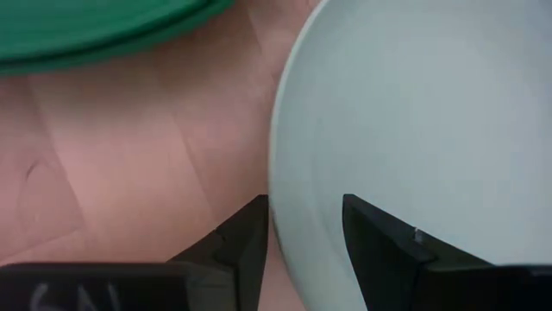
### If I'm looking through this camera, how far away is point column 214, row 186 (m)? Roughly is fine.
0.12 metres

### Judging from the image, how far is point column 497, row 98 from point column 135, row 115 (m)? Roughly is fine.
0.18 metres

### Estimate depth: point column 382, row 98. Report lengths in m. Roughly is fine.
0.13 metres

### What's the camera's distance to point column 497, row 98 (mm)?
146 millimetres

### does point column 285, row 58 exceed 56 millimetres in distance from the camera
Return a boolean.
true

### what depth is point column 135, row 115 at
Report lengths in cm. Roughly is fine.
12 centimetres

